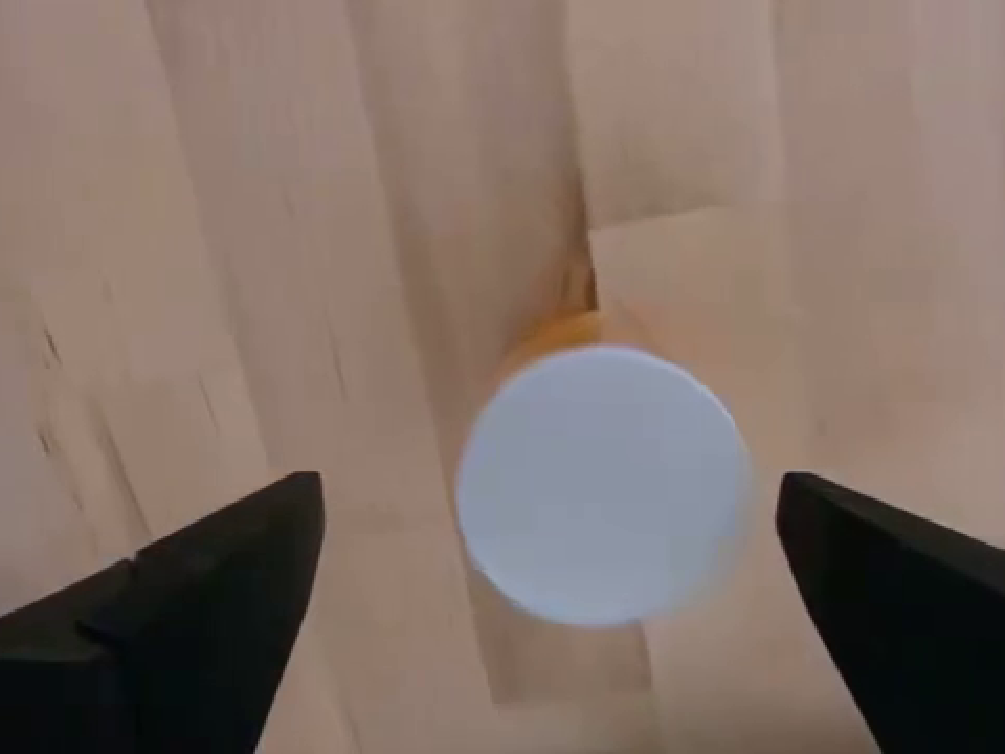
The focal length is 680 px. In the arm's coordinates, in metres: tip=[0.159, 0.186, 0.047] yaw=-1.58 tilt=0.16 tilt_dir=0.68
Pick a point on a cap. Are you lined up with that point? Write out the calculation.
Cap: pixel (604, 482)
Going straight down, the gripper lands at: (562, 497)
Error right in the image ≈ 0.006 m
Error up in the image ≈ 0.008 m
Image right, in the arm's axes = (cos(yaw), sin(yaw)) = (cos(-1.58), sin(-1.58)) = (-0.009, -1.000)
Image up, in the arm's axes = (-sin(yaw), cos(yaw)) = (1.000, -0.009)
Move = error right · image right + error up · image up = 0.006 · (-0.009, -1.000) + 0.008 · (1.000, -0.009) = (0.008, -0.006) m
New position = tip + move = (0.159, 0.186) + (0.008, -0.006) = (0.167, 0.180) m
Distance to move = √(0.008² + (-0.006)²) = 0.010 m
Lined up (within 0.02 m)? 0.010 < 0.02, so yes
